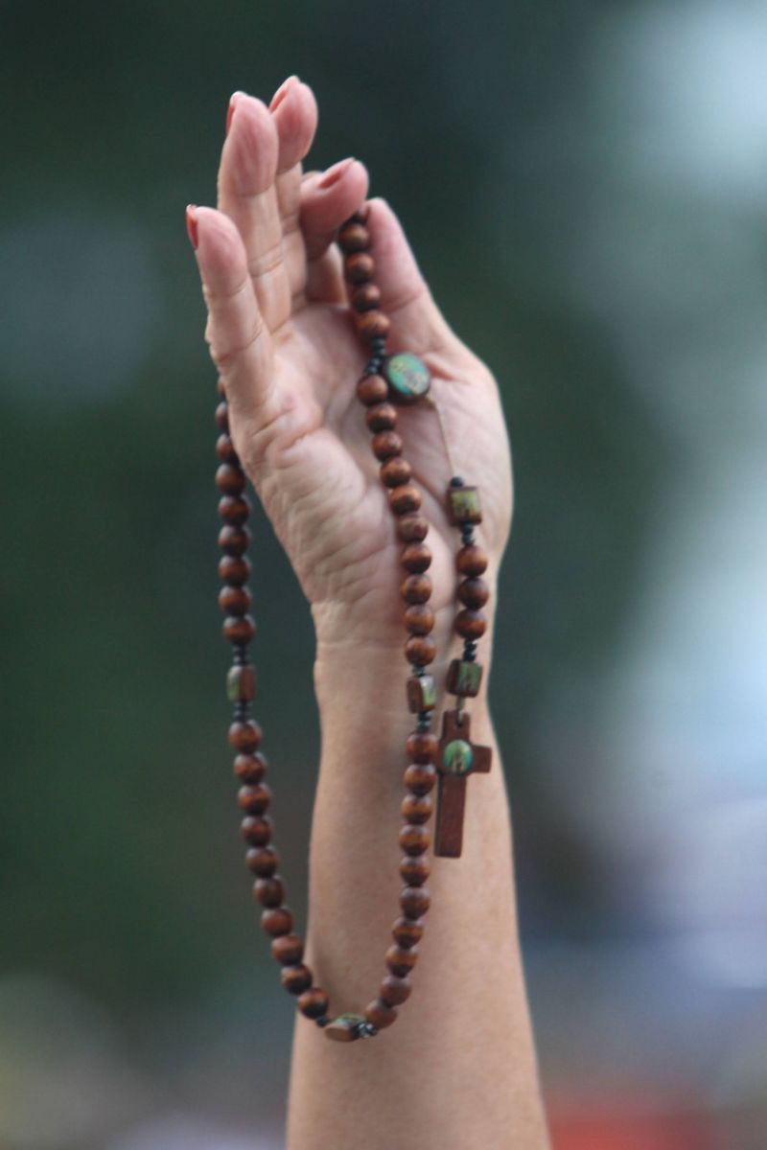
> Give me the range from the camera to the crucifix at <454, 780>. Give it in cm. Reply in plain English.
Maybe 57 cm.
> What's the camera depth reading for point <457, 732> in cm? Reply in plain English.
Around 58 cm.
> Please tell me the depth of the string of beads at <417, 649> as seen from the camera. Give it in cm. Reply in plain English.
Close to 57 cm.
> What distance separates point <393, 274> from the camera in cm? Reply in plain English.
Roughly 61 cm.
